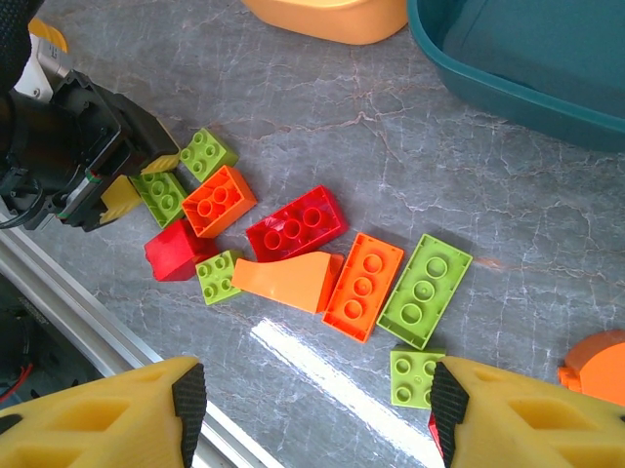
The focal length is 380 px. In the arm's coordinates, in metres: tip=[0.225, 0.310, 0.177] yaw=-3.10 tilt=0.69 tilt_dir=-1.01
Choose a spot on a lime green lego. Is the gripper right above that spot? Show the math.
Lime green lego: at (431, 278)
Where the gripper would land: (413, 318)
Gap right in the image: about 0.011 m
Gap up in the image: about 0.025 m
Image right, in the arm's axes = (cos(yaw), sin(yaw)) = (cos(-3.10), sin(-3.10)) = (-0.999, -0.042)
Image up, in the arm's axes = (-sin(yaw), cos(yaw)) = (0.042, -0.999)
Move = gap right * image right + gap up * image up = 0.011 * (-0.999, -0.042) + 0.025 * (0.042, -0.999) = (-0.010, -0.025) m
Goal = tip + move = (0.225, 0.310) + (-0.010, -0.025) = (0.215, 0.285) m
Length of the move = sqrt((-0.010)^2 + (-0.025)^2) = 0.027 m
Lined up (within 0.02 m)? 0.027 >= 0.02, so no
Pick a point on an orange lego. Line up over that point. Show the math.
Orange lego: at (374, 260)
Where the gripper would land: (413, 318)
Gap right in the image: about -0.023 m
Gap up in the image: about 0.036 m
Image right, in the arm's axes = (cos(yaw), sin(yaw)) = (cos(-3.10), sin(-3.10)) = (-0.999, -0.042)
Image up, in the arm's axes = (-sin(yaw), cos(yaw)) = (0.042, -0.999)
Move = gap right * image right + gap up * image up = -0.023 * (-0.999, -0.042) + 0.036 * (0.042, -0.999) = (0.024, -0.035) m
Goal = tip + move = (0.225, 0.310) + (0.024, -0.035) = (0.249, 0.275) m
Length of the move = sqrt(0.024^2 + (-0.035)^2) = 0.042 m
Lined up before moving (within 0.02 m)? 0.042 >= 0.02, so no
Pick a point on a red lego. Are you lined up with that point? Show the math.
Red lego: at (311, 219)
Where the gripper would land: (413, 318)
Gap right in the image: about -0.062 m
Gap up in the image: about 0.064 m
Image right, in the arm's axes = (cos(yaw), sin(yaw)) = (cos(-3.10), sin(-3.10)) = (-0.999, -0.042)
Image up, in the arm's axes = (-sin(yaw), cos(yaw)) = (0.042, -0.999)
Move = gap right * image right + gap up * image up = -0.062 * (-0.999, -0.042) + 0.064 * (0.042, -0.999) = (0.065, -0.061) m
Goal = tip + move = (0.225, 0.310) + (0.065, -0.061) = (0.290, 0.249) m
Length of the move = sqrt(0.065^2 + (-0.061)^2) = 0.089 m
Lined up (within 0.02 m)? 0.089 >= 0.02, so no
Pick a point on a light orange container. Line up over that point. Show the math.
Light orange container: at (348, 21)
Where the gripper would land: (413, 318)
Gap right in the image: about -0.026 m
Gap up in the image: about 0.179 m
Image right, in the arm's axes = (cos(yaw), sin(yaw)) = (cos(-3.10), sin(-3.10)) = (-0.999, -0.042)
Image up, in the arm's axes = (-sin(yaw), cos(yaw)) = (0.042, -0.999)
Move = gap right * image right + gap up * image up = -0.026 * (-0.999, -0.042) + 0.179 * (0.042, -0.999) = (0.033, -0.178) m
Goal = tip + move = (0.225, 0.310) + (0.033, -0.178) = (0.258, 0.132) m
Length of the move = sqrt(0.033^2 + (-0.178)^2) = 0.181 m
Lined up before moving (within 0.02 m)? 0.181 >= 0.02, so no
